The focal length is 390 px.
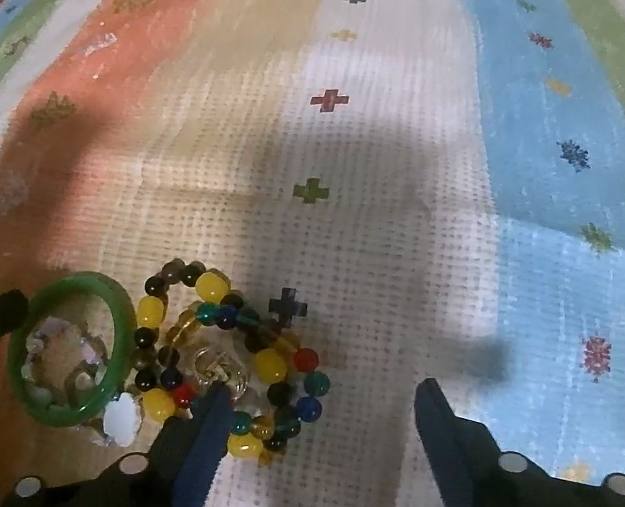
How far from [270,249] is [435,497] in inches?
4.85

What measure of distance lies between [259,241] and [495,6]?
268 millimetres

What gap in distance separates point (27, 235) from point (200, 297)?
119 mm

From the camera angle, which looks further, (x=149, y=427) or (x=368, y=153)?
(x=368, y=153)

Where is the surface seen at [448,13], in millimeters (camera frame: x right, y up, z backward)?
(96, 179, -230)

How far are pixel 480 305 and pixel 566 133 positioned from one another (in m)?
0.131

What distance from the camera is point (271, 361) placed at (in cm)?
14.6

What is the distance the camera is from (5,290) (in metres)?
0.163

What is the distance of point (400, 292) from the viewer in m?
0.153

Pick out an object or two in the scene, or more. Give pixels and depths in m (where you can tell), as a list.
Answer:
- small pale bead bracelet [64, 350]
- white charm [120, 420]: 0.138 m
- striped cloth [394, 150]: 0.180 m

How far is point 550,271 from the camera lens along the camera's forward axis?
0.152m

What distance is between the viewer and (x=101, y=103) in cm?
20.9

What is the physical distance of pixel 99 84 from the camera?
21.6 centimetres

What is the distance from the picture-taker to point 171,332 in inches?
6.05

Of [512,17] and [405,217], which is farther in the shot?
[512,17]

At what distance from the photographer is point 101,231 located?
0.174m

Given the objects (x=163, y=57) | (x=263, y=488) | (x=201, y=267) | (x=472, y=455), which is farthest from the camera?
(x=163, y=57)

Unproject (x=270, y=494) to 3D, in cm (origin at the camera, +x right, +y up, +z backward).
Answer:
(-1.7, -9.2, -12.7)
